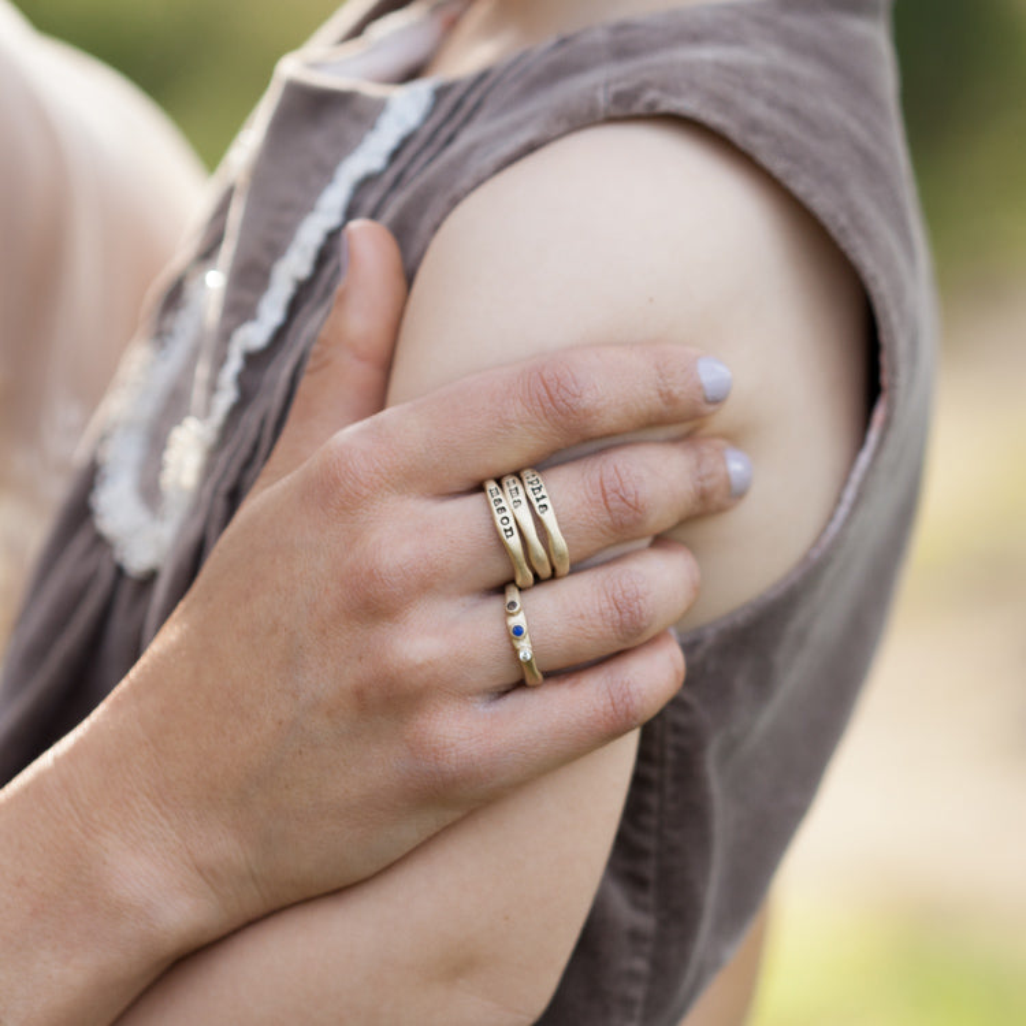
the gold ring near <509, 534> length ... 1.9 centimeters.
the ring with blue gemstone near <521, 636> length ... 1.8 centimeters.
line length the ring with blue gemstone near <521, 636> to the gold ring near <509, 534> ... 1.8 centimeters.
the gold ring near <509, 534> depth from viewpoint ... 28.3 centimeters.
